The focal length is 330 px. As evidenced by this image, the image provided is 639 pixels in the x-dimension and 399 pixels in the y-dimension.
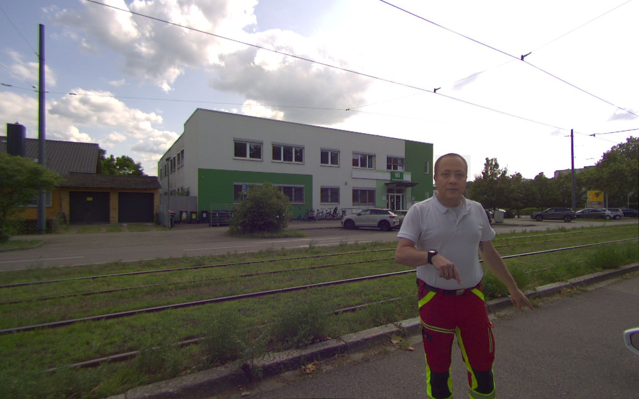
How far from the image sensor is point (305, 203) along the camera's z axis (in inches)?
1289

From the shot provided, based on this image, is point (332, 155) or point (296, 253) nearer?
point (296, 253)

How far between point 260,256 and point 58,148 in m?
30.2

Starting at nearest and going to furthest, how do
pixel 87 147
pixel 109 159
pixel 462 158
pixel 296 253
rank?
pixel 462 158 → pixel 296 253 → pixel 87 147 → pixel 109 159

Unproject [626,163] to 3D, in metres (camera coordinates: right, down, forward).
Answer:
(43.19, -5.27, 46.52)

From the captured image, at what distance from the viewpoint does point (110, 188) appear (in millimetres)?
24080

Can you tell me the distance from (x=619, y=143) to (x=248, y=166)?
66478 millimetres

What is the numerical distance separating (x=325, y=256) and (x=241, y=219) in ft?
33.5

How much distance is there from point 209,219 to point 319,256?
16414 millimetres

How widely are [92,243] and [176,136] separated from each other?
24217 mm

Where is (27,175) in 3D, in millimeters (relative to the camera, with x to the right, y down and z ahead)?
(-12053, -1033, 13396)

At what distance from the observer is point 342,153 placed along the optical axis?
1388 inches

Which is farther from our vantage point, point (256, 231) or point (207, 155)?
point (207, 155)

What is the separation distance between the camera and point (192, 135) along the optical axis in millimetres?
28421

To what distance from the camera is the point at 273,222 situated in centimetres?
1857

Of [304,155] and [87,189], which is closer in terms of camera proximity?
[87,189]

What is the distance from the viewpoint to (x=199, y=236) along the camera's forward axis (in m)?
16.8

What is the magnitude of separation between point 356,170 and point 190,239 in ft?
77.0

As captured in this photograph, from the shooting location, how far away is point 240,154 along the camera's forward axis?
3458 cm

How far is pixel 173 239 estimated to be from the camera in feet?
50.0

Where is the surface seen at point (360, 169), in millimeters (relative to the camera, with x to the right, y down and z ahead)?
(4277, -3448, 36401)

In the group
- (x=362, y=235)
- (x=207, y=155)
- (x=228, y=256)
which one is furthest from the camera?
(x=207, y=155)

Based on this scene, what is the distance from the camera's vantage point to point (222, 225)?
22.8 metres
